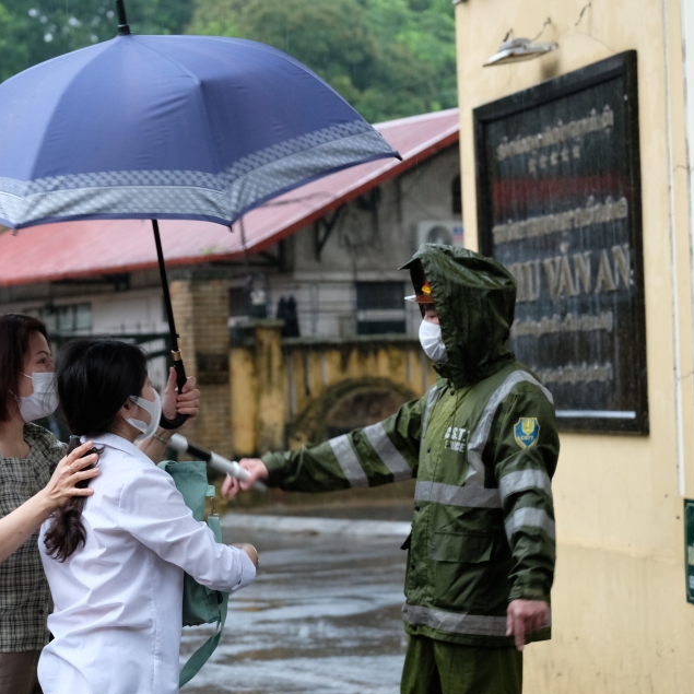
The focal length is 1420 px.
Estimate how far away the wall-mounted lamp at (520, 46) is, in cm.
650.0
